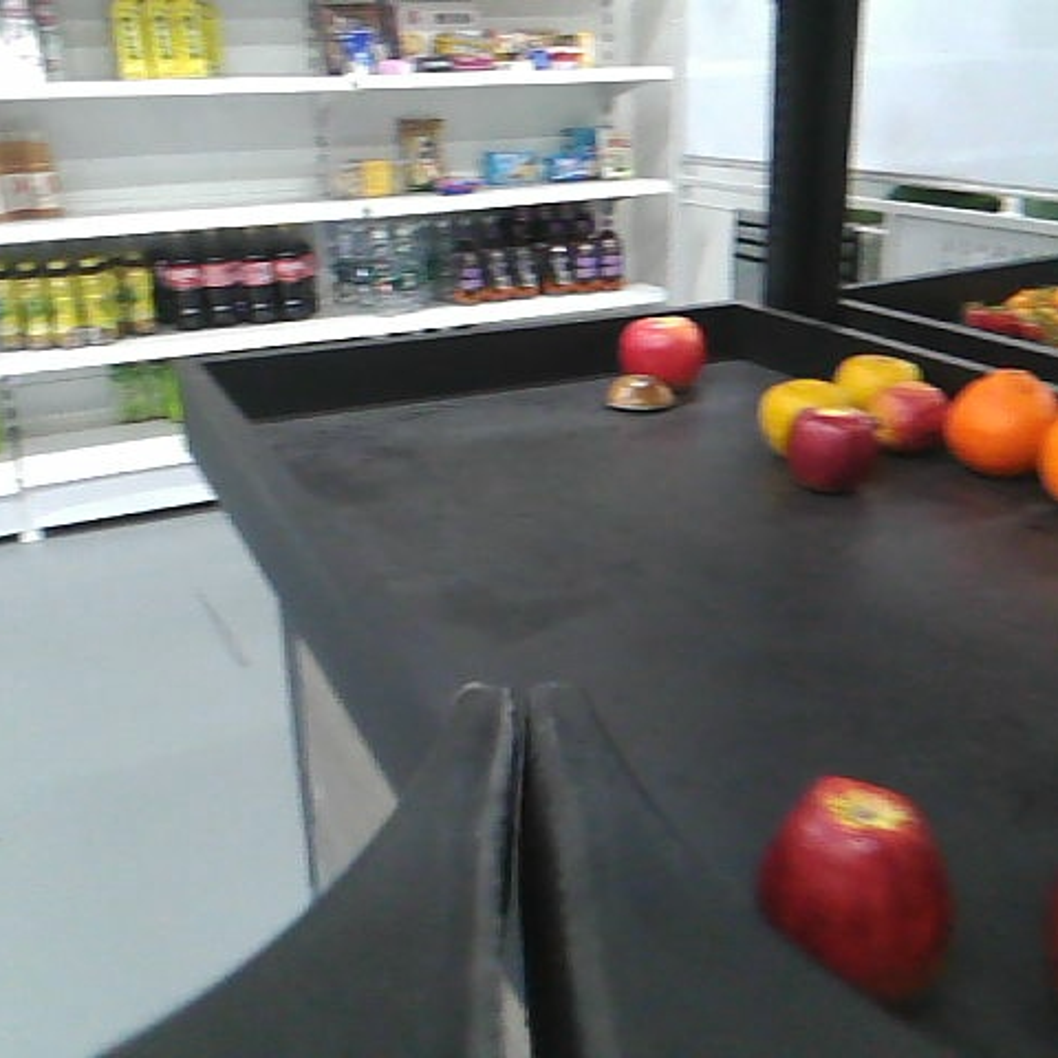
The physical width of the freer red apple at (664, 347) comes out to 9 centimetres.
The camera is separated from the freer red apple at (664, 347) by 122 centimetres.
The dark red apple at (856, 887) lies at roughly 41 centimetres from the camera.
